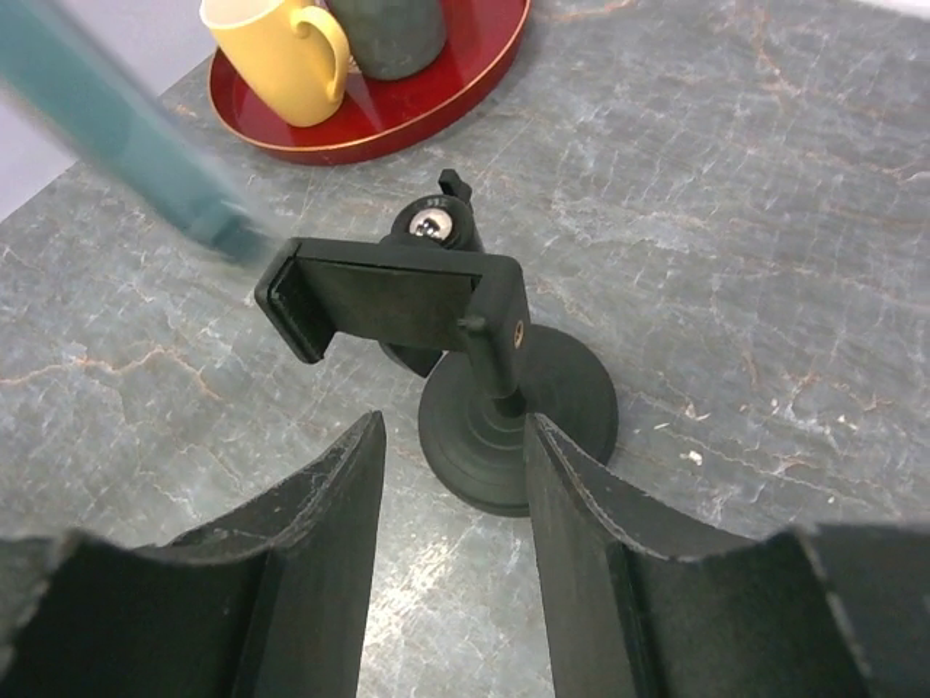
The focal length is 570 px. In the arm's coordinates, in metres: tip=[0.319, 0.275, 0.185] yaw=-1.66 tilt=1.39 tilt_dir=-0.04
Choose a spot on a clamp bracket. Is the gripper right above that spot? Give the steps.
Clamp bracket: pixel (393, 297)
Spot straight below the gripper: (531, 549)
Gap right in the picture ≈ -0.014 m
Gap up in the picture ≈ 0.036 m
Picture right, in the arm's axes = (cos(yaw), sin(yaw)) = (cos(-1.66), sin(-1.66)) = (-0.089, -0.996)
Picture up, in the arm's axes = (-sin(yaw), cos(yaw)) = (0.996, -0.089)
Move = gap right × picture right + gap up × picture up = -0.014 × (-0.089, -0.996) + 0.036 × (0.996, -0.089) = (0.037, 0.011) m
New position = tip + move = (0.319, 0.275) + (0.037, 0.011) = (0.356, 0.286) m
Distance to move = √(0.037² + 0.011²) = 0.039 m
Lined up (within 0.02 m)? 0.039 ≥ 0.02, so no
